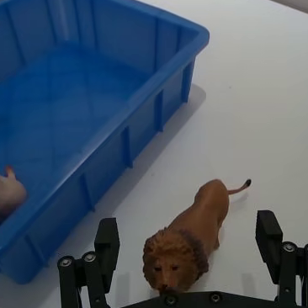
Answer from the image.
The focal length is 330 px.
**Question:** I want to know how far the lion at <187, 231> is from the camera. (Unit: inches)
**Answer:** 6.7

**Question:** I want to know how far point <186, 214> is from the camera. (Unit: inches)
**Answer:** 7.6

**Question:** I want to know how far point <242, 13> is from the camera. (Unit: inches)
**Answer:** 16.9

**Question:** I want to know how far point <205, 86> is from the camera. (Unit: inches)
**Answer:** 13.1

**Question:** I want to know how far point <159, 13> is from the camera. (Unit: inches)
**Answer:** 11.3

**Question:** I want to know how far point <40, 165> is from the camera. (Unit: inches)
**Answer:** 10.5

